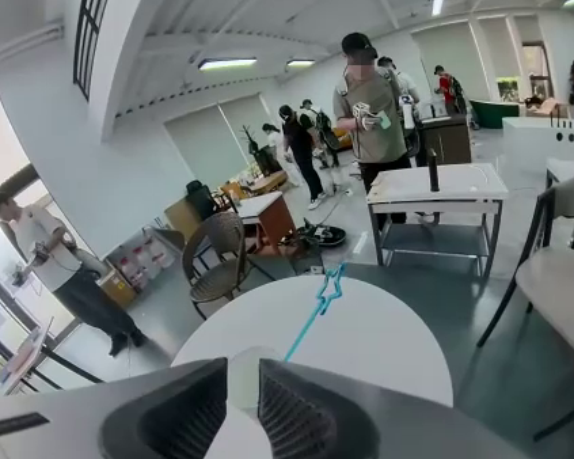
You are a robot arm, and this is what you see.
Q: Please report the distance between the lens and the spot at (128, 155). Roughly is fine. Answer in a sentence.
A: Relative to the camera, the spot at (128, 155) sits at a depth of 2.9 meters.
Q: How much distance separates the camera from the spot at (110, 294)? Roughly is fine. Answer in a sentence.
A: The camera is separated from the spot at (110, 294) by 2.1 meters.
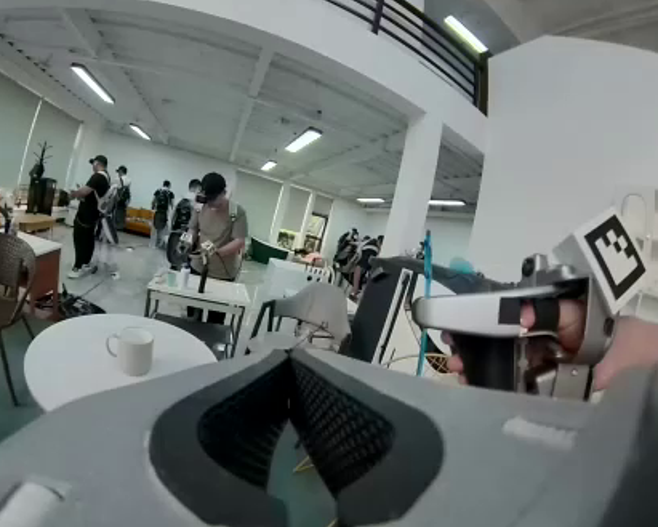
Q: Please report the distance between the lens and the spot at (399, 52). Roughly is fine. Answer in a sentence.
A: Relative to the camera, the spot at (399, 52) sits at a depth of 1.6 meters.
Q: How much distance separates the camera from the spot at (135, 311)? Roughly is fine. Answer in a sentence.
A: The camera is separated from the spot at (135, 311) by 2.2 meters.
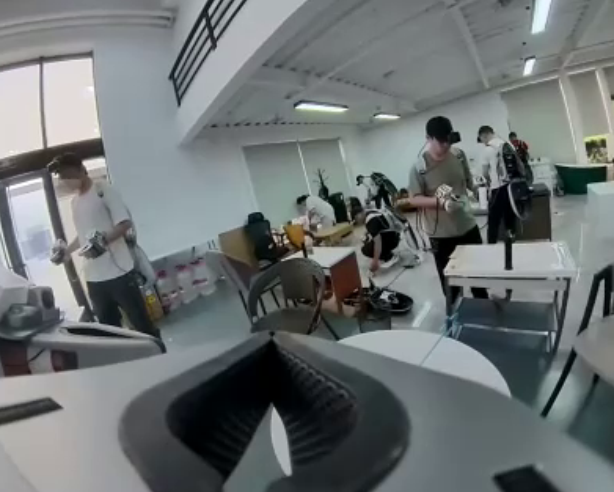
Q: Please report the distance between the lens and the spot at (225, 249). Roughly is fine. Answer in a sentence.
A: Relative to the camera, the spot at (225, 249) sits at a depth of 4.0 meters.
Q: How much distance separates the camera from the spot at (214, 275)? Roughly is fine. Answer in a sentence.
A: The camera is separated from the spot at (214, 275) by 3.4 meters.
